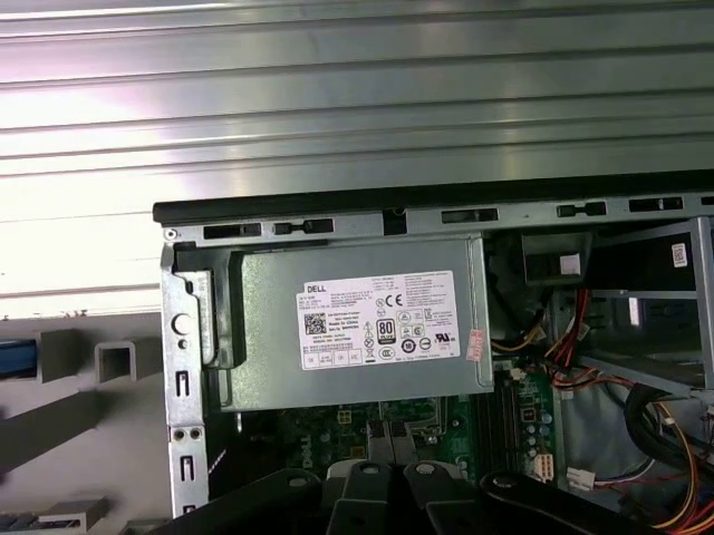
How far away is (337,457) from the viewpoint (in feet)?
1.13

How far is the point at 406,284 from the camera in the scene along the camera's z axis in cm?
21.7

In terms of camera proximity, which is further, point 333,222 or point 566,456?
point 566,456

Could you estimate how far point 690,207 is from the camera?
214 millimetres

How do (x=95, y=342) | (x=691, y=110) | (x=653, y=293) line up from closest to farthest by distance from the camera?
(x=653, y=293) < (x=95, y=342) < (x=691, y=110)

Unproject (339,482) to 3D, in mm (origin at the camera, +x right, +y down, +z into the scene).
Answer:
(-4, 52, 109)

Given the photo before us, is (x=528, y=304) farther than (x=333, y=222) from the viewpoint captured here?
Yes

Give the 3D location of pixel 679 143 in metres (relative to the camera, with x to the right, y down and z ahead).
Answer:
(0.286, -0.116, 0.386)

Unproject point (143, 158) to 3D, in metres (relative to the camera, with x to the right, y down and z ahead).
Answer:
(-0.183, -0.098, 0.375)

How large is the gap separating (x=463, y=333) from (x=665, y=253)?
13.0 centimetres

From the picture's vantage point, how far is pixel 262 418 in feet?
1.08

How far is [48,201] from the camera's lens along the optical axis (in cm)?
37.1

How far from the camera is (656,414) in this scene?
32.1 centimetres

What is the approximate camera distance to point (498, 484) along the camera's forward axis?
10.5 cm

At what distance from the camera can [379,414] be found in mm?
347

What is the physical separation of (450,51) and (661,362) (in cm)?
29.5

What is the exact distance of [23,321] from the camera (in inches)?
14.39

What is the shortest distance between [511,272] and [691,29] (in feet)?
0.91

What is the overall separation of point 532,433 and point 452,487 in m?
0.29

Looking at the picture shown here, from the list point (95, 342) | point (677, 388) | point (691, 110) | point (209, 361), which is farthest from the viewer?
point (691, 110)

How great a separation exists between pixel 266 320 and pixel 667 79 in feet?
1.36

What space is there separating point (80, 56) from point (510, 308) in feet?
1.39
